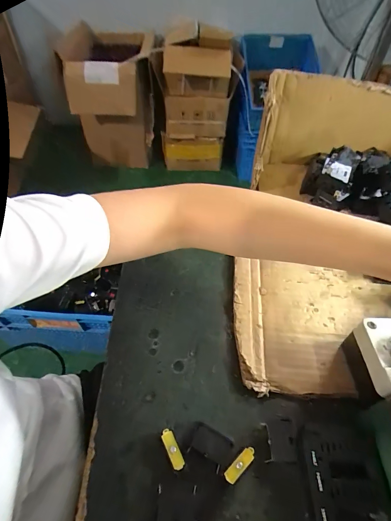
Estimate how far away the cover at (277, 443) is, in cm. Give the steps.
Endpoints: (279, 417), (279, 462)
Actual span ≈ 4.0 cm
Span in the image = 462 − 417 = 45 px
Focal length ≈ 300 px
Distance = focal length × actual span / span in the image = 300 × 4.0 / 45 = 26.7 cm
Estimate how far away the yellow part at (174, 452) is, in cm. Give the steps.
Endpoints: (164, 429), (181, 470)
Actual span ≈ 3.5 cm
Span in the image = √((181 − 164)² + (470 − 429)²) = 44 px
Distance = focal length × actual span / span in the image = 300 × 3.5 / 44 = 23.9 cm
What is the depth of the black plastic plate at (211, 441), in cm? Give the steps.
Endpoints: (192, 432), (230, 454)
Actual span ≈ 3.8 cm
Span in the image = √((230 − 192)² + (454 − 432)²) = 44 px
Distance = focal length × actual span / span in the image = 300 × 3.8 / 44 = 25.9 cm
